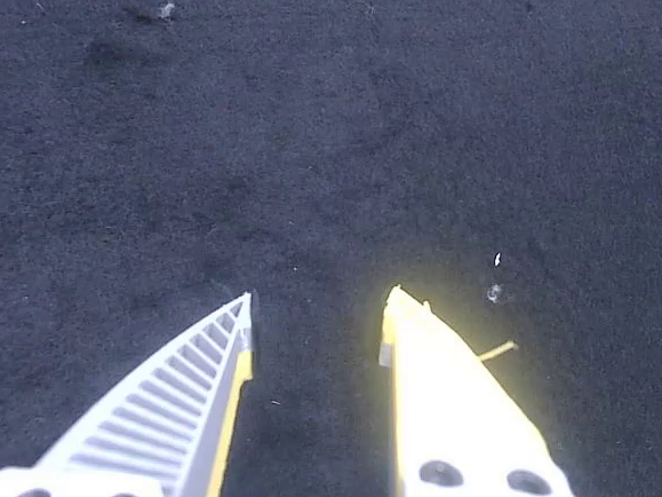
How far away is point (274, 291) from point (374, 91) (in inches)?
4.11

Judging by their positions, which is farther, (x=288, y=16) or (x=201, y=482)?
(x=288, y=16)

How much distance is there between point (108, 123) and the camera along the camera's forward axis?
7.20 inches

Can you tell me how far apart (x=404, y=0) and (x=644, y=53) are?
7.01 inches

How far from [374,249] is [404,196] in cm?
2.9

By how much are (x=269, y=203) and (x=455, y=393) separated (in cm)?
12.3

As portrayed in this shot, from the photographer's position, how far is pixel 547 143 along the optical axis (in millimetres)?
274

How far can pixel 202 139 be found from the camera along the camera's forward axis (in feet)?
0.64

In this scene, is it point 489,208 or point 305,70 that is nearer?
point 305,70

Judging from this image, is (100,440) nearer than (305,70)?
Yes

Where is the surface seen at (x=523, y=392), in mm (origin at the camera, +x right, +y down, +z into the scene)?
(83, 62, 231)

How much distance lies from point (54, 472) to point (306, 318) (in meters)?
0.13

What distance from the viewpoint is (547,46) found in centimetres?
29.8

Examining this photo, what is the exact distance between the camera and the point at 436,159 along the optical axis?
0.791ft

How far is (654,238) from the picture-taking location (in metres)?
0.29

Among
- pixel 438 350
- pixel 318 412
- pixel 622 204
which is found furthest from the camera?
pixel 622 204

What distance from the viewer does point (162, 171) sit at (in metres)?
0.19

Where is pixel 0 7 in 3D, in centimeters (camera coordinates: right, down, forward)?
(-11.6, -8.5, 17.7)

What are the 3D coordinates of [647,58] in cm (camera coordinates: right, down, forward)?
(20.0, -12.0, 33.3)

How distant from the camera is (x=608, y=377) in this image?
253mm

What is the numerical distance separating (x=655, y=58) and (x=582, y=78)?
0.08 m

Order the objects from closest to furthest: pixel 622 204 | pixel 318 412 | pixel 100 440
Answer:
pixel 100 440 → pixel 318 412 → pixel 622 204

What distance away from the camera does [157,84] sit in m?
0.19
